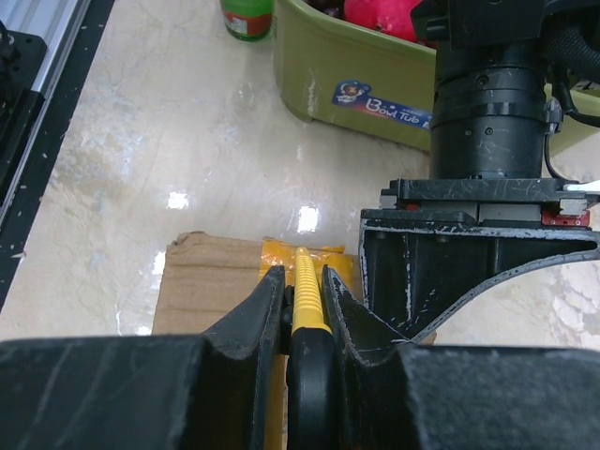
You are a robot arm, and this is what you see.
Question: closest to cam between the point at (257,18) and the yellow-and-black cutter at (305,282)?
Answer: The yellow-and-black cutter at (305,282).

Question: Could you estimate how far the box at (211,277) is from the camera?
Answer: Looks like 201 millimeters.

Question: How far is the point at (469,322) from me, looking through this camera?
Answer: Looks like 398 millimeters.

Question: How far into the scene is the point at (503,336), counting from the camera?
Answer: The depth is 399 millimeters.

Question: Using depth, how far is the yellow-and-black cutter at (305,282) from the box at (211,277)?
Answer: 94 millimeters

